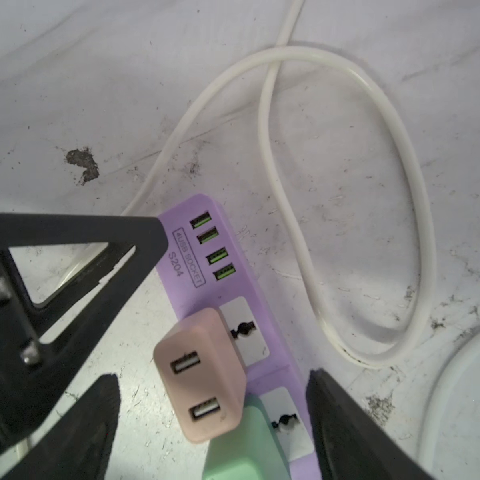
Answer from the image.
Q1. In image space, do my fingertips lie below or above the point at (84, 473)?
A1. above

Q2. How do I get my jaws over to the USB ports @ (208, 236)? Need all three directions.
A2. right: 0.1 cm, up: 1.4 cm, forward: 7.9 cm

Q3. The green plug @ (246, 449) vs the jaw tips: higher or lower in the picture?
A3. lower

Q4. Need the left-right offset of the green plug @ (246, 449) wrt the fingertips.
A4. right: 1.5 cm

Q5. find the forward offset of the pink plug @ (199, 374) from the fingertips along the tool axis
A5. 1.3 cm

